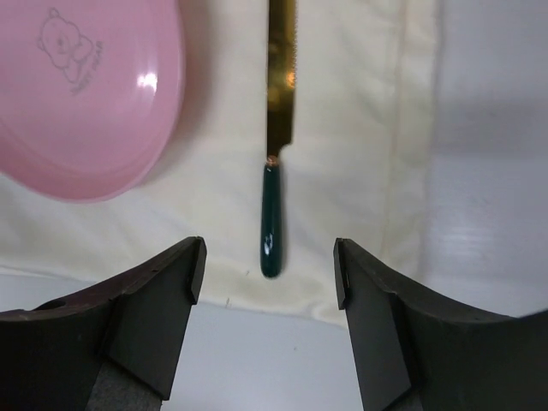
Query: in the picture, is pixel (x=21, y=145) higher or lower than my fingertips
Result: higher
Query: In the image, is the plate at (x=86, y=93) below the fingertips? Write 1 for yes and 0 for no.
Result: 0
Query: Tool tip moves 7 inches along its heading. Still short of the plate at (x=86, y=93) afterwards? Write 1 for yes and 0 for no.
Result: 0
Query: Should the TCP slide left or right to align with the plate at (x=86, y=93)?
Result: left
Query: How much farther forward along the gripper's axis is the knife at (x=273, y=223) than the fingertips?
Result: 0.048 meters
